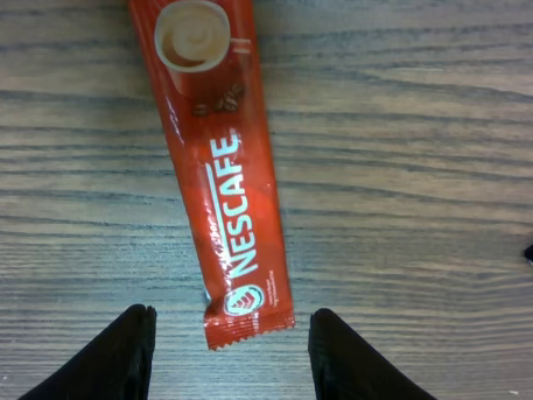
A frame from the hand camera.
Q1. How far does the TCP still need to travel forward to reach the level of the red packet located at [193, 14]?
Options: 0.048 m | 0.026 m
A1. 0.026 m

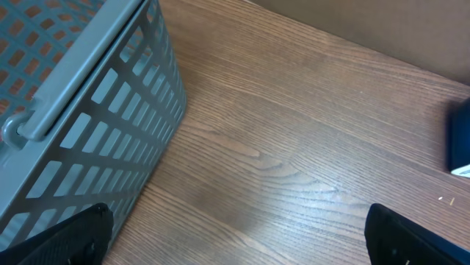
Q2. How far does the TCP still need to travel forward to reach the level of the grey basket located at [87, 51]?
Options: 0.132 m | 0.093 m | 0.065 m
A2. 0.065 m

